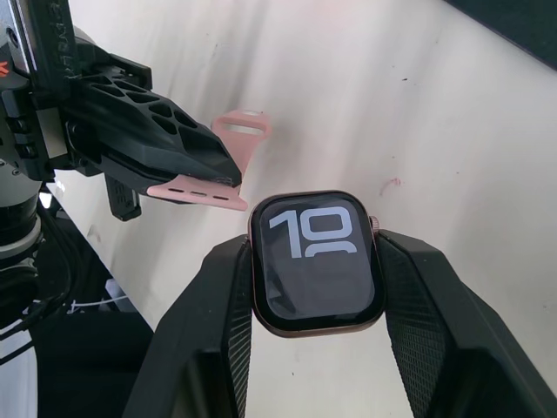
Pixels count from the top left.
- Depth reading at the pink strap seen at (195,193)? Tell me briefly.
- I'd say 119 mm.
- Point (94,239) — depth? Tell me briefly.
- That's 380 mm.
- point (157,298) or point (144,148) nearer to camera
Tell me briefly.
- Point (144,148), it seems.
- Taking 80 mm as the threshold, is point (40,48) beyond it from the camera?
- yes
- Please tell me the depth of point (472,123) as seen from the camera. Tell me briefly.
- Looks like 130 mm.
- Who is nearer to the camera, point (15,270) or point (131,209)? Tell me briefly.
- point (131,209)
